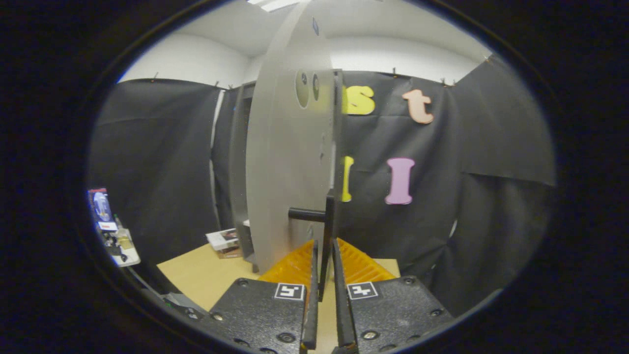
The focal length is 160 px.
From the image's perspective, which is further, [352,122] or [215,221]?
[215,221]

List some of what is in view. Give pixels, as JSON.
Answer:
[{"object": "short dark stub", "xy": [305, 214]}, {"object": "shoe cabinet door", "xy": [290, 162]}]

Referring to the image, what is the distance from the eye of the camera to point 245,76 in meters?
1.325

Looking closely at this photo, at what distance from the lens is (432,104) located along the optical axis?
0.721 meters

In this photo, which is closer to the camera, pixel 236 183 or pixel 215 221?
pixel 236 183

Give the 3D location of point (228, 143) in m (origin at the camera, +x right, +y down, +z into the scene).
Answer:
(-0.728, -0.368, 1.108)

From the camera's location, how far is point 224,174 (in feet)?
3.652

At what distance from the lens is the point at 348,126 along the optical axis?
35.83 inches

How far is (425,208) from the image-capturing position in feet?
2.771

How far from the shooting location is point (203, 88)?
905mm

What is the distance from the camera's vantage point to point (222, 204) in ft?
3.743

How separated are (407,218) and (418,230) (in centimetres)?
14.5

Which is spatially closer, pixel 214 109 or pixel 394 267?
pixel 394 267

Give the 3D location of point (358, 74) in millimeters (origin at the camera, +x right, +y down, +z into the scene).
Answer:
(272, -858, 837)

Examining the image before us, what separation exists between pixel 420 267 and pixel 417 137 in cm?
106.3

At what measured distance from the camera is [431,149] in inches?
30.76

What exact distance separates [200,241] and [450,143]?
6.708 ft

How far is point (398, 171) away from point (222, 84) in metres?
1.760
